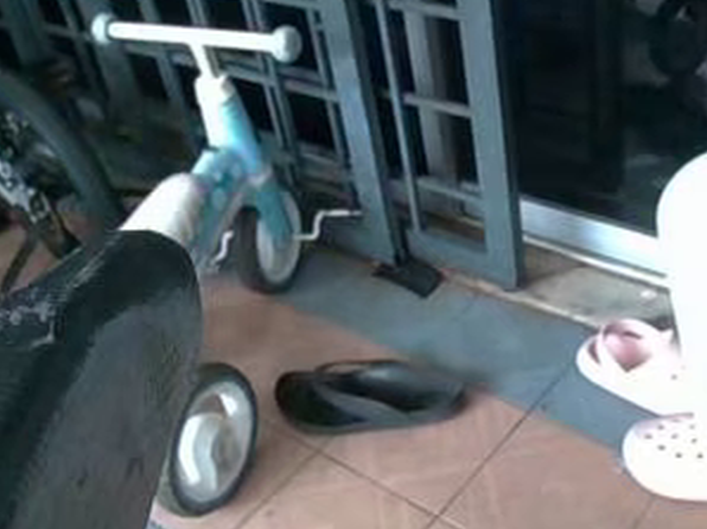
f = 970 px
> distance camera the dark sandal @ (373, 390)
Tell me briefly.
1.2m from the camera.
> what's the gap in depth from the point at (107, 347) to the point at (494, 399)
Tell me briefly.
Estimated 1.1m.
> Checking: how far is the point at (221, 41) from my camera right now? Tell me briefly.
It's roughly 1.2m from the lens.
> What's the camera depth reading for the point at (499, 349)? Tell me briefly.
The camera is 1.3m from the point at (499, 349).
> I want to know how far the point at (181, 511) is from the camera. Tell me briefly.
I'd say 1.1m.
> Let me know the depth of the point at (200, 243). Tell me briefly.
It's 1.2m away.
